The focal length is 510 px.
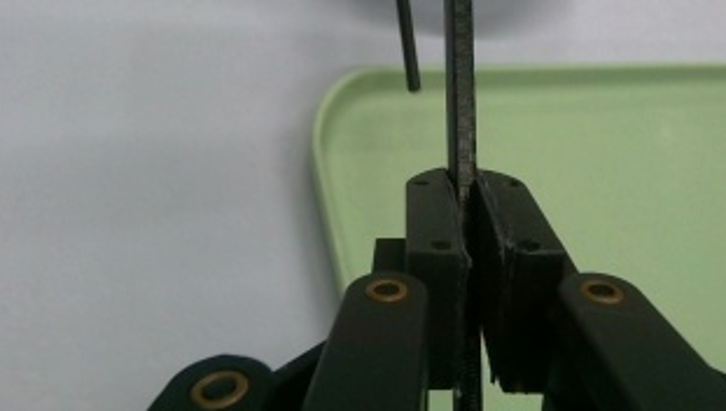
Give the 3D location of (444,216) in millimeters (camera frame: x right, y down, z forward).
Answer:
(15, 2, 89)

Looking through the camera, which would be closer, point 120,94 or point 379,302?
point 379,302

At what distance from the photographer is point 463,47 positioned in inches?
4.04

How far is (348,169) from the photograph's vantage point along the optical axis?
0.185m

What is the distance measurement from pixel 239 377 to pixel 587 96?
224 mm

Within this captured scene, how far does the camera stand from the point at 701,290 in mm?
219

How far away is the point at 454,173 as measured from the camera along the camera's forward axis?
0.103 meters

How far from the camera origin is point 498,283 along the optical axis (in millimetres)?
80

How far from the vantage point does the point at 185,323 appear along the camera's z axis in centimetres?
15.7

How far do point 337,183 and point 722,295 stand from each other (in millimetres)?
190

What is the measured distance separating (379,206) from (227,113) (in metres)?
0.062

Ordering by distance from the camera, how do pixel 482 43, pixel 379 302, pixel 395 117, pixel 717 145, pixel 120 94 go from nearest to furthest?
pixel 379 302, pixel 120 94, pixel 395 117, pixel 482 43, pixel 717 145

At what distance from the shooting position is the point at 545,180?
0.693ft

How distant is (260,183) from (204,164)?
0.062 feet

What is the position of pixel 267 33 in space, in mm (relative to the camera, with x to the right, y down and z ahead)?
(-36, -66, 198)

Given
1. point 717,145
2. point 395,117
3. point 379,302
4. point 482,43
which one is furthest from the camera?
point 717,145

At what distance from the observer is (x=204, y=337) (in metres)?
0.157

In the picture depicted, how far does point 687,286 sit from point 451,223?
0.623ft

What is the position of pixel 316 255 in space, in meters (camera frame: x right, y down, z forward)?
(-0.015, 0.017, 0.175)

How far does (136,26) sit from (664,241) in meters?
0.234

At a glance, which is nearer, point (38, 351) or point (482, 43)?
point (38, 351)

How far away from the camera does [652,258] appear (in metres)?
0.216

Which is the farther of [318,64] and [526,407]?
[318,64]
